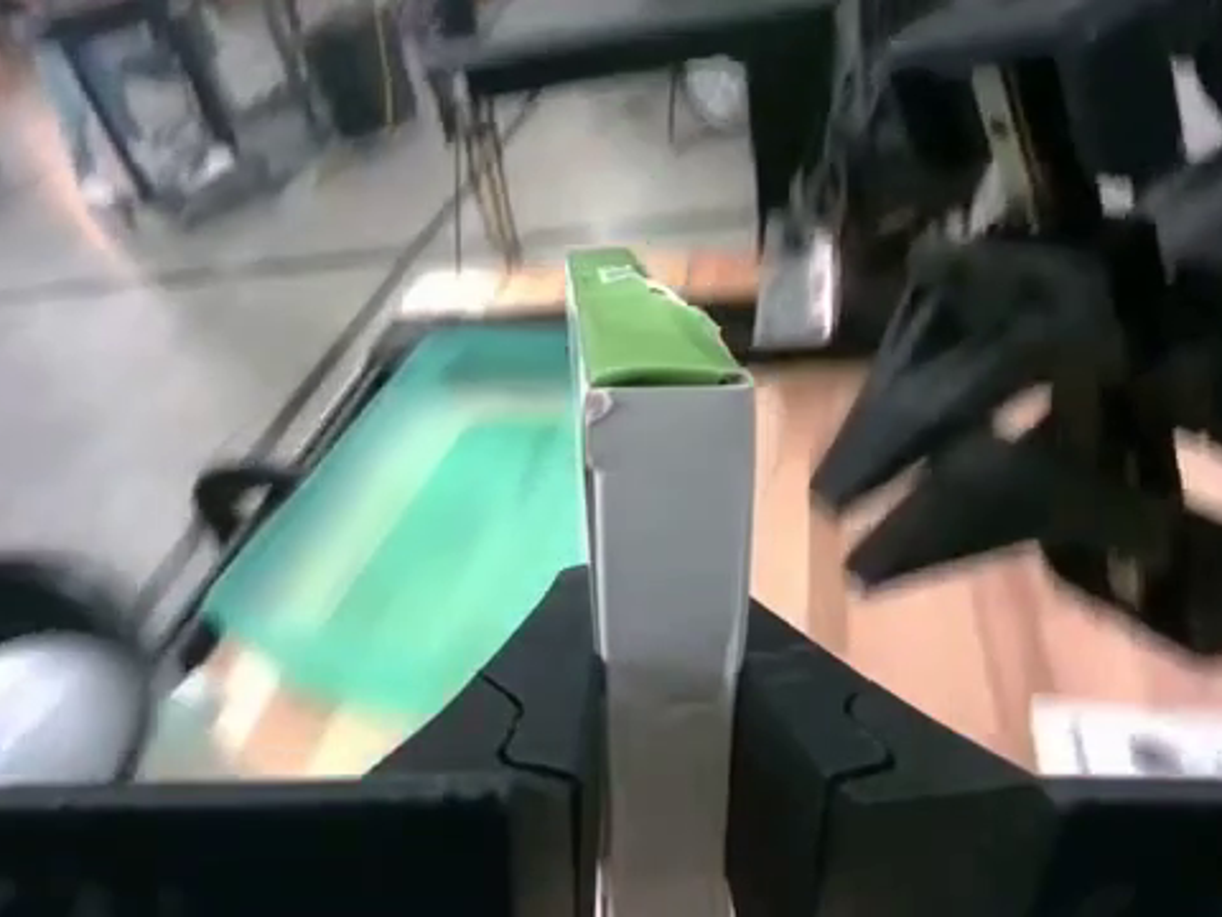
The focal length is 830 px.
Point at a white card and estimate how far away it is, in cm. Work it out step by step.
Pixel: (660, 551)
Edges: (592, 586), (747, 577)
Span in pixels = sqrt((747 - 592)^2 + (586 - 577)^2) = 155 px
True span ≈ 1.3 cm
Distance from the camera = focal length * true span / span in pixels = 830 * 1.3 / 155 = 7.0 cm
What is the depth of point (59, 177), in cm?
473.5
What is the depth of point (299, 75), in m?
4.14
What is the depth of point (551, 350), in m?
0.55
